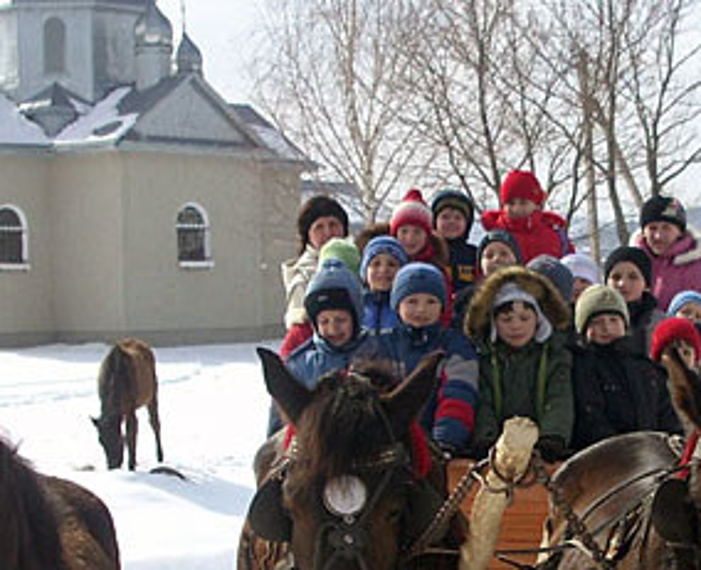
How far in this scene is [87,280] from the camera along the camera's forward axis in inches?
1308

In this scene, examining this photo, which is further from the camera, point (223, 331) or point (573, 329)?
point (223, 331)

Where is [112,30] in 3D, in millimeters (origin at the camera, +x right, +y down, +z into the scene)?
(-6269, -6729, 36231)

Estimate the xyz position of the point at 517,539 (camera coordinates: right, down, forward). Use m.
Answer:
(0.67, 1.03, 5.16)

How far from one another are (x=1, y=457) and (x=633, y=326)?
11.4 ft

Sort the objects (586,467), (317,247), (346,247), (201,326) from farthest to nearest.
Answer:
1. (201,326)
2. (317,247)
3. (346,247)
4. (586,467)

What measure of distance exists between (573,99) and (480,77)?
5.31ft

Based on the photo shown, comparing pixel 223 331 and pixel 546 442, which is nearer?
pixel 546 442

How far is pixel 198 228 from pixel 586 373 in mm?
28893

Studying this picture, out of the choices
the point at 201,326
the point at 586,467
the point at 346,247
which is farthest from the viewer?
the point at 201,326

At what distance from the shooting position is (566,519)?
13.6 ft

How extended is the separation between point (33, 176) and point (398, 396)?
3099 centimetres

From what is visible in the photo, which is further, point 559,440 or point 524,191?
point 524,191

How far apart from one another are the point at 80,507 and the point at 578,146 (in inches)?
697

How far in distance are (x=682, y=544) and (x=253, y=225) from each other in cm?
3093

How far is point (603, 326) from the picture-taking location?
5.59 meters

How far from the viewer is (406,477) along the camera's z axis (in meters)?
3.76

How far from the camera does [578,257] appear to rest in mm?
8026

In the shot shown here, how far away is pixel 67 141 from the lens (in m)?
33.1

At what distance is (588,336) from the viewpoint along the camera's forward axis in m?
5.64

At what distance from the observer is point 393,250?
19.0 feet

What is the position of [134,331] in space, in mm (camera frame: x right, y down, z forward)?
(-5252, 1185, 32568)

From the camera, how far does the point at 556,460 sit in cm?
536
